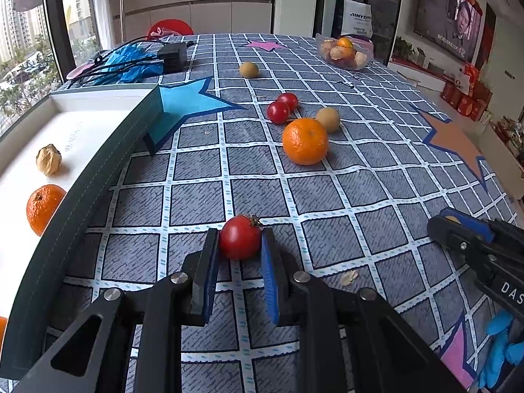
### Is the red cherry tomato at x=240, y=237 small enough across to fit a 5 cm opening? Reply YES or NO.
YES

### Camera-to-white tray at x=75, y=186 range in centimetres?
11.1

### depth from camera for the small husk scrap at x=348, y=277
(Unit: centimetres)
11.0

